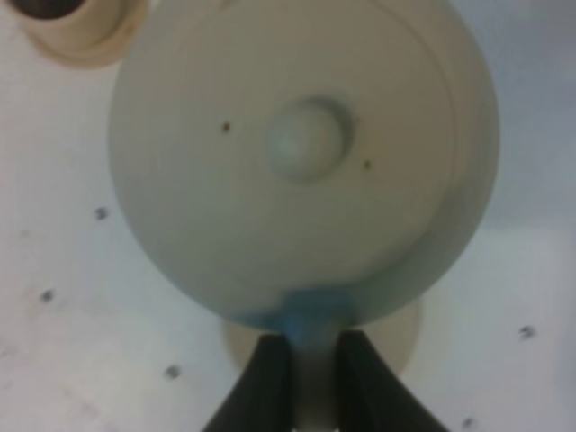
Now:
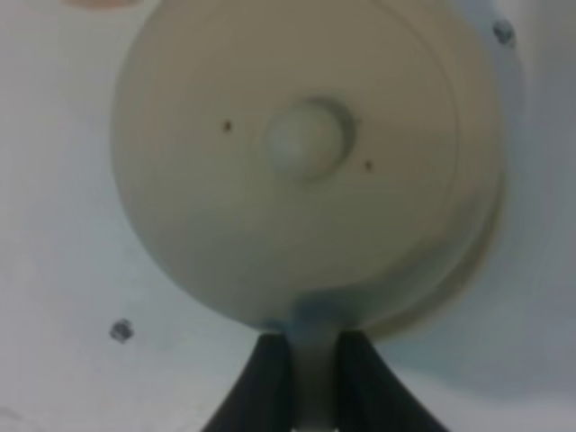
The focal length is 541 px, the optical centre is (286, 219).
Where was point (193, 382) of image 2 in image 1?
[205, 415]
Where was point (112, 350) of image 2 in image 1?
[158, 387]
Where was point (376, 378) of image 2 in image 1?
on the gripper
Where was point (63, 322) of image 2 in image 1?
[130, 365]
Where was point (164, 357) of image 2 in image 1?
[190, 397]
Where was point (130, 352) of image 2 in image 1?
[170, 390]
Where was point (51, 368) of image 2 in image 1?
[118, 392]
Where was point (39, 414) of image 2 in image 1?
[105, 418]
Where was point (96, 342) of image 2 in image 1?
[150, 381]
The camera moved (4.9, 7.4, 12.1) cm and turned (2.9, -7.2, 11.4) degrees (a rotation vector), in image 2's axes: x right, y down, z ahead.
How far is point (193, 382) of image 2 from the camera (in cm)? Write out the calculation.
Same point in image 1: (205, 415)
Lens distortion: small
Corrected for the turn = (205, 415) rotated by (-2.9, 7.2, -11.4) degrees = (316, 451)
Disparity in x = 316 − 193 = 123 px
Pixels from centre = 316 − 286 = 30 px
Depth = (focal length × move right − pixels from centre × move ahead) / disparity = (541 × 4.9 − 30 × 12.1) / 123 = (2650.9 − 363) / 123 = 2287.9 / 123 = 18.6 cm
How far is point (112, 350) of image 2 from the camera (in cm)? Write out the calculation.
Same point in image 1: (158, 387)
Lens distortion: small
Corrected for the turn = (158, 387) rotated by (-2.9, 7.2, -11.4) degrees = (264, 430)
Disparity in x = 264 − 112 = 152 px
Pixels from centre = 264 − 286 = -22 px
Depth = (focal length × move right − pixels from centre × move ahead) / disparity = (541 × 4.9 − (-22) × 12.1) / 152 = (2650.9 − (-266.2)) / 152 = 2917.1 / 152 = 19.2 cm
